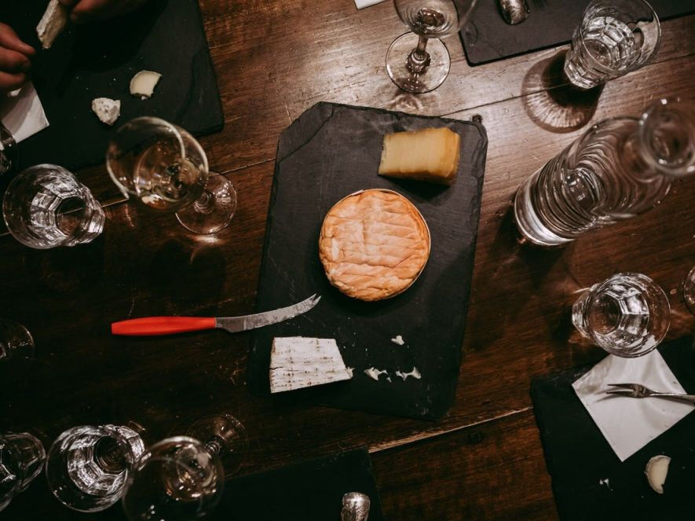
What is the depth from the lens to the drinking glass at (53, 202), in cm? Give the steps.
Edge pixels: (1, 209), (103, 209)
Physical size parallel to the image plane: about 10.1 cm
Apparent size = 103 - 1 = 102 px
Focal length: about 560 px
Depth = focal length * physical size / apparent size = 560 * 10.1 / 102 = 55.5 cm
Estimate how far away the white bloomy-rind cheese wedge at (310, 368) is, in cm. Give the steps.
Edge pixels: (270, 382), (350, 369)
Physical size parallel to the image plane: about 8.3 cm
Apparent size = sqrt((350 - 270)^2 + (382 - 369)^2) = 81 px
Depth = focal length * physical size / apparent size = 560 * 8.3 / 81 = 57.4 cm
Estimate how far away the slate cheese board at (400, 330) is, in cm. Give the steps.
Edge pixels: (388, 109), (350, 409)
Physical size parallel to the image plane: about 31.1 cm
Apparent size = sqrt((388 - 350)^2 + (409 - 109)^2) = 302 px
Depth = focal length * physical size / apparent size = 560 * 31.1 / 302 = 57.7 cm
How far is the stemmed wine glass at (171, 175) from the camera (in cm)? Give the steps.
Edge pixels: (110, 140), (236, 207)
Physical size parallel to the image plane: about 13.2 cm
Apparent size = sqrt((236 - 110)^2 + (207 - 140)^2) = 143 px
Depth = focal length * physical size / apparent size = 560 * 13.2 / 143 = 51.7 cm
